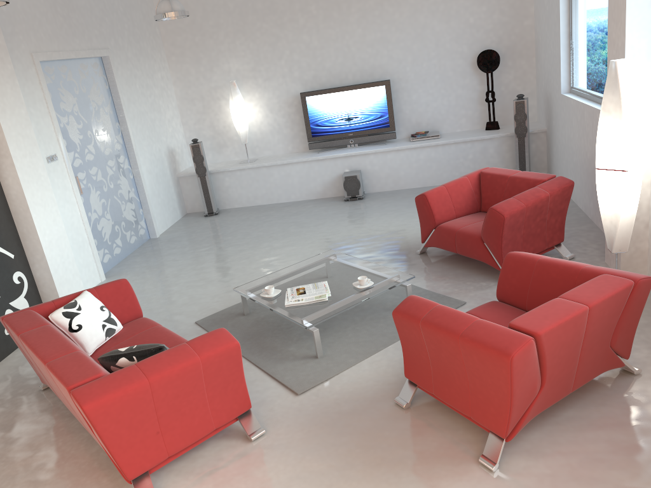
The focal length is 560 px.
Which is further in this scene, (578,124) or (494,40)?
(494,40)

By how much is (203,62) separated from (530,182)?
18.6ft

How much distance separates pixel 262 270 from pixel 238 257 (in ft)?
2.05

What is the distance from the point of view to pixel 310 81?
28.4 feet

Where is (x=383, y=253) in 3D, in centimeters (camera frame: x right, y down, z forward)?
(62, 10, 604)

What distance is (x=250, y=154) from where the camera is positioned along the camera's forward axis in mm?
9197

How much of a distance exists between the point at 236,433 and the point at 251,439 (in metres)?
0.15

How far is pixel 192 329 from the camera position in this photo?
499 cm

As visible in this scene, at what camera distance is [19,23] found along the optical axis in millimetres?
5605

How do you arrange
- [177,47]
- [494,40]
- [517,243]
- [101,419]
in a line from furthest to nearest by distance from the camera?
[177,47] → [494,40] → [517,243] → [101,419]

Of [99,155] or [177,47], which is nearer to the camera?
[99,155]

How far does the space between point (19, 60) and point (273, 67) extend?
154 inches

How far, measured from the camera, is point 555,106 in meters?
7.16

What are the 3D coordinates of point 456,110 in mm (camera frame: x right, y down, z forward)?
(1967, -2015, 8490)

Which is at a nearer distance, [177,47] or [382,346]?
[382,346]

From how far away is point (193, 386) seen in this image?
3.17 metres

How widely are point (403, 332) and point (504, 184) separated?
2682 mm

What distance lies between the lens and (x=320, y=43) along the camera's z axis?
8435 mm

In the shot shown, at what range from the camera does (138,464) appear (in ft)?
9.95

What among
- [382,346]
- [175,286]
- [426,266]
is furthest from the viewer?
[175,286]

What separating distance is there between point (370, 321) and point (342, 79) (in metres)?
5.07

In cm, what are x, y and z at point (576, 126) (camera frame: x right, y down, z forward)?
(279, -131, 625)

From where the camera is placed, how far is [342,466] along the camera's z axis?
3.08 metres
